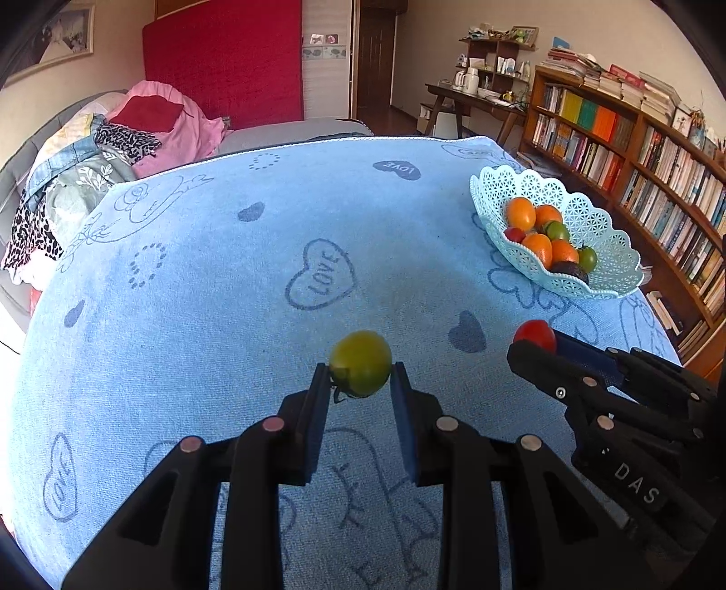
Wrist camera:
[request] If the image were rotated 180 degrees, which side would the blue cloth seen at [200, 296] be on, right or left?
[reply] Right
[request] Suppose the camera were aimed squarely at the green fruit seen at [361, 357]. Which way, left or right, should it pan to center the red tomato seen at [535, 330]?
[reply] Right
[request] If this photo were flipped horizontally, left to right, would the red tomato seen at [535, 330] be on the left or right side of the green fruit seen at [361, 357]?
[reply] Left
